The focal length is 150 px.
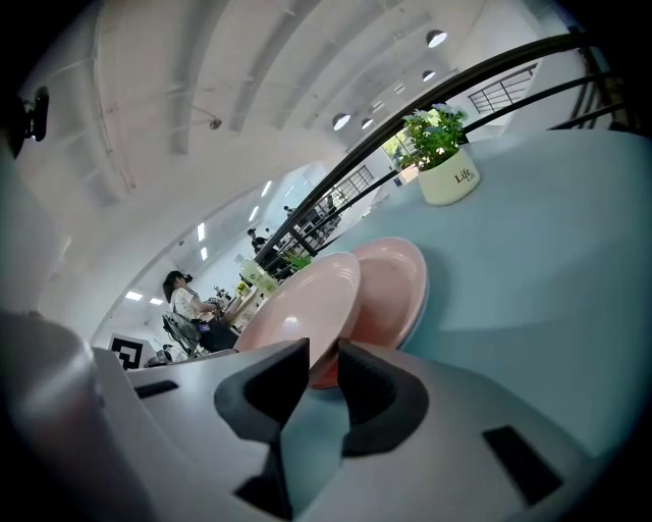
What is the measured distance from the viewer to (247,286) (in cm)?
181.2

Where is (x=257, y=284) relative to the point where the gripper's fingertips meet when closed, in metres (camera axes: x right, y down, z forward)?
(-0.210, 0.019, 0.358)

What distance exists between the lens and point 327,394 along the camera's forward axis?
5.90 inches

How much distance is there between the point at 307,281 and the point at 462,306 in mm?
200

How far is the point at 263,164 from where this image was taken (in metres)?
3.16

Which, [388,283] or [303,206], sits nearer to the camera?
[388,283]

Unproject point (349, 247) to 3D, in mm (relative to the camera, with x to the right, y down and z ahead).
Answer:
(75, -46, 453)

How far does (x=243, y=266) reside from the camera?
45.2cm

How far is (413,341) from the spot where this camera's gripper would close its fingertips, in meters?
0.10

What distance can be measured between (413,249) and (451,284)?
6.4 centimetres

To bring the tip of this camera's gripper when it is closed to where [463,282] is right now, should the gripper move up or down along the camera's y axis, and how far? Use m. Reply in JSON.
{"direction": "up", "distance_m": 0.031}

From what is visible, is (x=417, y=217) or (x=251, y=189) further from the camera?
(x=251, y=189)

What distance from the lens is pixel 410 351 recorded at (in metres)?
0.13

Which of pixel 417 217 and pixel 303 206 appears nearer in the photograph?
pixel 417 217

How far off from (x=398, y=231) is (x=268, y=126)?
5207mm

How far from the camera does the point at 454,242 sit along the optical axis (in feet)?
0.58

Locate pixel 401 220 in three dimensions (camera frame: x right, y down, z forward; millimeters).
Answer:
(184, -100, 338)

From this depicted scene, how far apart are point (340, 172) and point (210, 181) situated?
280.7 cm

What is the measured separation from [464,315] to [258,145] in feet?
15.20

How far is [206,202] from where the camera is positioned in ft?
7.16

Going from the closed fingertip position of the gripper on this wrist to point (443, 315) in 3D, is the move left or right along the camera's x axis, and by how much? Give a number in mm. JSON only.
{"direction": "right", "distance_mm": 126}

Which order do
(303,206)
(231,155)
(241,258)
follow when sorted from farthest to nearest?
(231,155) > (303,206) > (241,258)

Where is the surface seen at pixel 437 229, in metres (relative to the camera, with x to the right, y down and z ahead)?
(0.191, -0.056, 0.223)

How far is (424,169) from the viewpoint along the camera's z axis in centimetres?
24.5

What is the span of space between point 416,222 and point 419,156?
134mm

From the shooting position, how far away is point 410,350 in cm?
12.7

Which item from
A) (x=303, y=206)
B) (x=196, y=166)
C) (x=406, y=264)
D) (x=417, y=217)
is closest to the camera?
(x=406, y=264)
